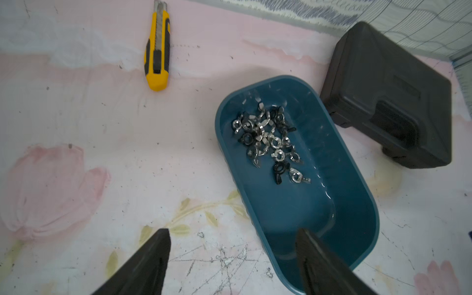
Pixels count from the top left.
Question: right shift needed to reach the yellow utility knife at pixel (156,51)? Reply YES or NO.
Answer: NO

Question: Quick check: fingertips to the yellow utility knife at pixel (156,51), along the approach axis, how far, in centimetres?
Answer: 22.9 centimetres

